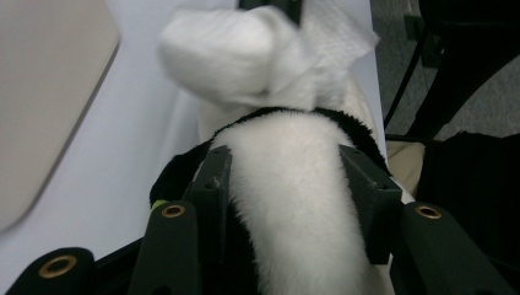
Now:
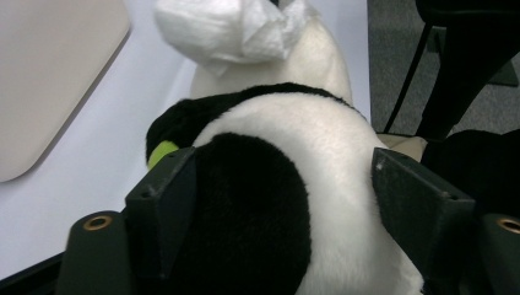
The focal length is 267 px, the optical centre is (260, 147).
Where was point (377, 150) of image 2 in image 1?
on the gripper
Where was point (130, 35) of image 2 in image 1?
[119, 48]
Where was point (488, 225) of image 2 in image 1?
on the gripper
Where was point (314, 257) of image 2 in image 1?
out of view
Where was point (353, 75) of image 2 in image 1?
[364, 92]
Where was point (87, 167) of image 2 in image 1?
[89, 208]
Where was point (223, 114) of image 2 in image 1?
moved
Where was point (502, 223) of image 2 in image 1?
on the gripper
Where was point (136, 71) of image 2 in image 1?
[132, 92]
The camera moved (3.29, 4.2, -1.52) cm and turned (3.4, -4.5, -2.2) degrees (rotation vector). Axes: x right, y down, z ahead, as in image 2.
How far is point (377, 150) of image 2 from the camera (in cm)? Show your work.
In image 1: it moves with the camera, so can't triangulate
Estimated depth ≈ 9.7 cm
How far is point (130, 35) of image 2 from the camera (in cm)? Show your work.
In image 1: (119, 48)
Lens distortion: small
Corrected for the turn = (119, 48) rotated by (-3.4, 4.5, 2.2) degrees = (151, 64)
Parallax in y = 64 − 35 = 29 px
Pixels from centre = 64 − 147 = -83 px
Depth = (focal length × move down − pixels from centre × move ahead) ÷ parallax = (267 × 4.2 − (-83) × (-1.52)) ÷ 29 = (1121.4 − 126.16) ÷ 29 = 995.24 ÷ 29 = 34.3 cm
